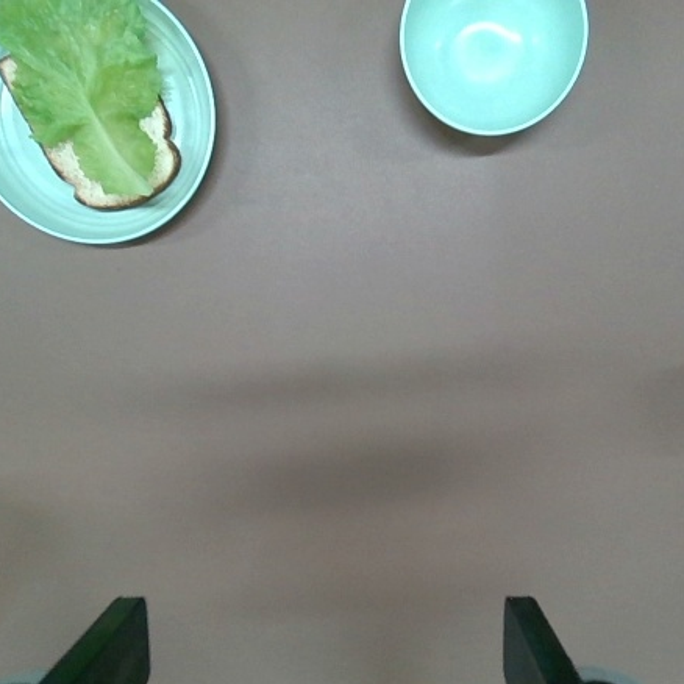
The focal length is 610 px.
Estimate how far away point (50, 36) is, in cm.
45.2
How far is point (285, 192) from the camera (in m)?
0.51
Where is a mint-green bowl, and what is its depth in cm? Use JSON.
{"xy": [491, 66], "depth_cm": 47.9}
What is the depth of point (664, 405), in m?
0.55
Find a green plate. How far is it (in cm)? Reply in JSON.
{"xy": [11, 164], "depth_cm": 49.1}
